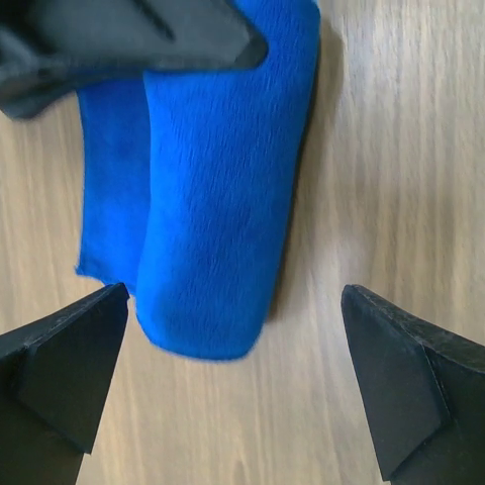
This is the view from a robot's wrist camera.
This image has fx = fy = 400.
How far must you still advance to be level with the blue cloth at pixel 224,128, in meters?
0.056 meters
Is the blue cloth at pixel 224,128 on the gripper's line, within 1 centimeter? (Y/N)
N
